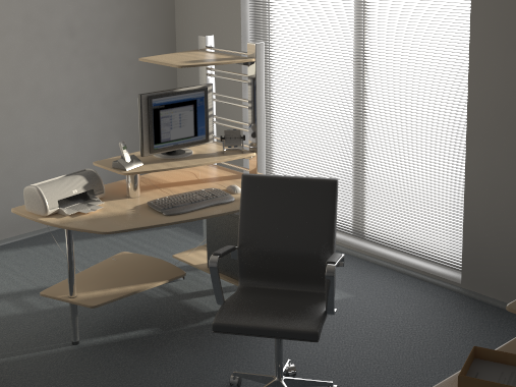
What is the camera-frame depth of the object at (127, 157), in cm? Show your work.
Edge pixels: (120, 141), (141, 166)
True size across the view ≈ 19.3 cm
Apparent size = sqrt((141 - 120)^2 + (166 - 141)^2) = 33 px
Focal length ≈ 900 px
Distance = focal length * true size / apparent size = 900 * 19.3 / 33 = 526.4 cm
